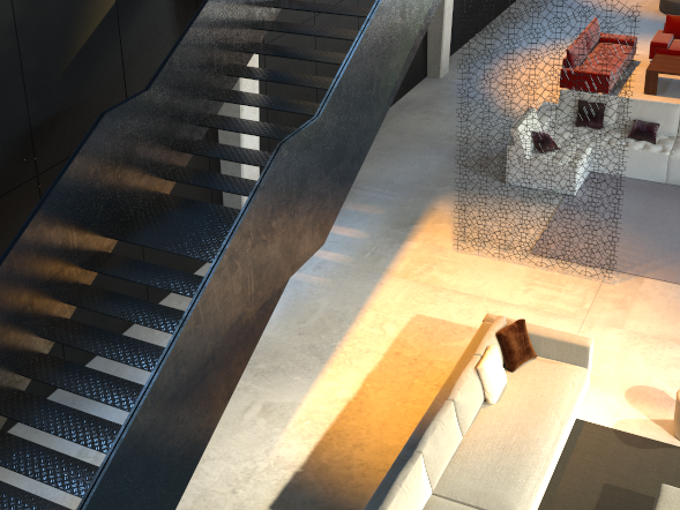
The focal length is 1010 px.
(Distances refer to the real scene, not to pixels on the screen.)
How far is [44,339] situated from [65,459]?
3.57 ft

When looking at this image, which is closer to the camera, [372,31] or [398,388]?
[372,31]

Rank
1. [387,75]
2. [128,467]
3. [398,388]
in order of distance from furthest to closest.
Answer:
[398,388] > [387,75] > [128,467]

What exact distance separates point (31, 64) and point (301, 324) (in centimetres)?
410

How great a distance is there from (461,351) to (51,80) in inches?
194

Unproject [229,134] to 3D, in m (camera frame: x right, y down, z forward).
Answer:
(-1.31, -1.42, 11.84)

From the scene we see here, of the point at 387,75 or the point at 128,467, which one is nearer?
the point at 128,467

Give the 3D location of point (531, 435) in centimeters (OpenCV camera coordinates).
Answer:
(161, 150, 890)

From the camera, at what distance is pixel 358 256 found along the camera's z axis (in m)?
12.4

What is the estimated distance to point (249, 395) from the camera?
33.0ft

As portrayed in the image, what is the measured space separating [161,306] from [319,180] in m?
1.68

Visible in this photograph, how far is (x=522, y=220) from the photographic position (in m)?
13.1

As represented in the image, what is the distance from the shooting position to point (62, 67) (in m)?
9.15

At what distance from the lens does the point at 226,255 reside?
7352 mm

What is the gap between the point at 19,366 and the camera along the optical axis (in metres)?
8.19

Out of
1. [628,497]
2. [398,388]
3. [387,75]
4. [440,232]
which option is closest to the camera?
[628,497]

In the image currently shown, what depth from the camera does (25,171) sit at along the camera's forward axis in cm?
902

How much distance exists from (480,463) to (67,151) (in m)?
4.66

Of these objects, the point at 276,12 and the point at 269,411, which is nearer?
the point at 269,411

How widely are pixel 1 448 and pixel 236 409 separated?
2.52m

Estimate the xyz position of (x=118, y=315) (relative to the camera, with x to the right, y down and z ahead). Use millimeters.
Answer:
(-1821, 492, 8360)

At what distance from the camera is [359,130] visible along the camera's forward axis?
909 centimetres

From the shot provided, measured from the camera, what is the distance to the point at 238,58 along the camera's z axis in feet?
33.7
